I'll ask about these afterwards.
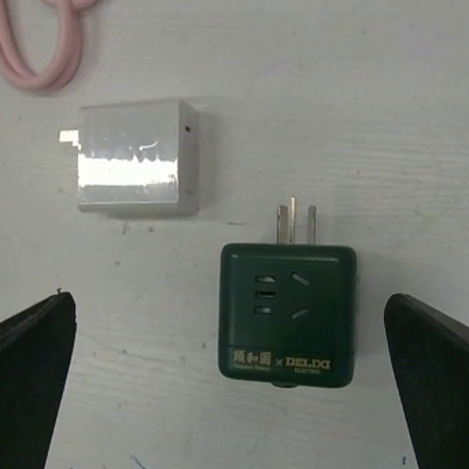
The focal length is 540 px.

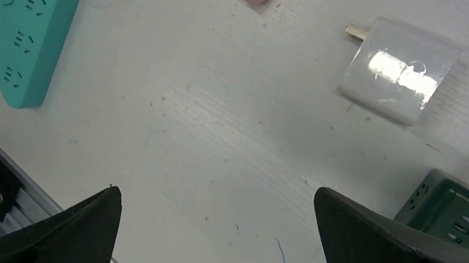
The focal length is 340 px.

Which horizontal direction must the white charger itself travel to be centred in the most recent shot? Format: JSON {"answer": "left"}
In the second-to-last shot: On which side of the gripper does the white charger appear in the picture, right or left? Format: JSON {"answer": "left"}
